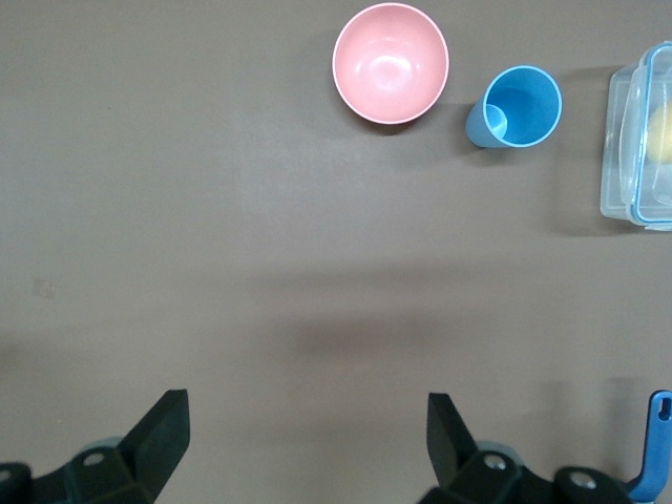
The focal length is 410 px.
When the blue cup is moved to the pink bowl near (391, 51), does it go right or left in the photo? left
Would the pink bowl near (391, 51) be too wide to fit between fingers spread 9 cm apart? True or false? true
